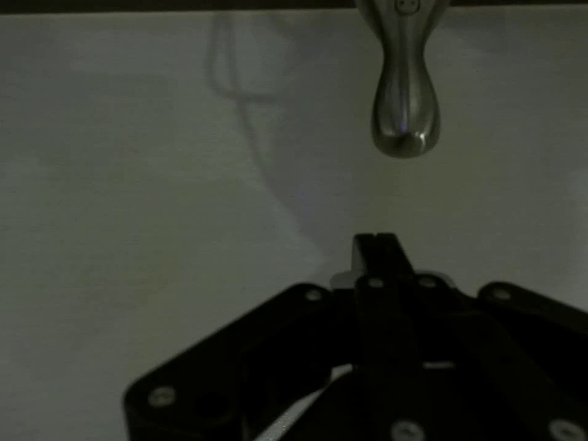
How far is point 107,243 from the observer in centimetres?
33.0

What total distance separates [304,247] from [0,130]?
24.1cm

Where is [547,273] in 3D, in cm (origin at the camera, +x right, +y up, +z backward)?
(17.4, -3.6, -30.7)

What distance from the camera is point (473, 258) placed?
1.003ft

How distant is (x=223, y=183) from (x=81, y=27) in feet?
0.517

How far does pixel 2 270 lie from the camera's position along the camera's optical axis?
1.095 feet

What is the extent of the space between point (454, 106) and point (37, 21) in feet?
1.018

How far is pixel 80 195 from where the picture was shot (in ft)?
1.084

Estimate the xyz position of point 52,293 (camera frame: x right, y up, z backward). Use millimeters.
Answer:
(-178, -54, -333)

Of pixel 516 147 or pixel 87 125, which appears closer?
pixel 516 147

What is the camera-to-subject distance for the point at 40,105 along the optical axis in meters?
0.334

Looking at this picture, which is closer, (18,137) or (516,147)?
(516,147)

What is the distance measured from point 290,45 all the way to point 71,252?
0.219 m

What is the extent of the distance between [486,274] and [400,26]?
0.186 metres

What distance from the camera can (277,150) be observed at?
1.052 ft

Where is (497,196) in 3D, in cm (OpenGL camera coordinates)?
(13.9, 1.7, -30.7)

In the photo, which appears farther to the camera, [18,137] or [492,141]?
[18,137]

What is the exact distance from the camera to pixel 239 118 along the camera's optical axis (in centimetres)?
32.4

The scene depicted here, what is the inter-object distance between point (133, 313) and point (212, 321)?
0.059m

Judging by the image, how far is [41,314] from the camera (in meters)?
0.335

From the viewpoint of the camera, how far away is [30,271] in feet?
1.092
